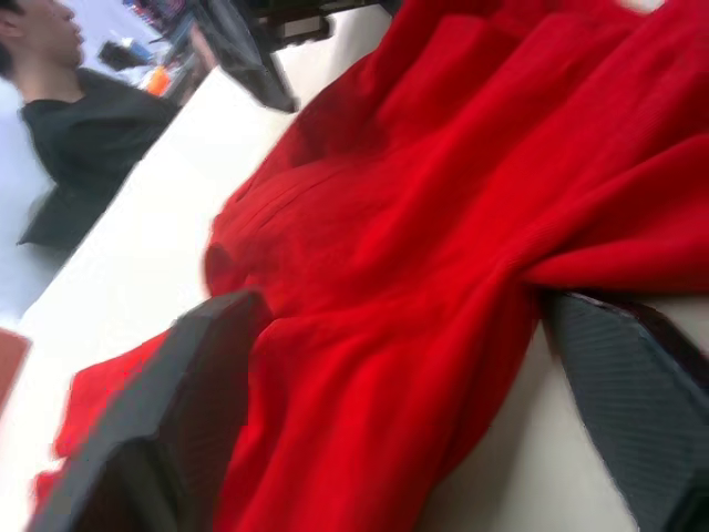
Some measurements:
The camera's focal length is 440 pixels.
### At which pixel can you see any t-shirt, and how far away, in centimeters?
444,244, 11.2 cm

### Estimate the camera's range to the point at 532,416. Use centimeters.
Roughly 8.5 cm from the viewpoint.

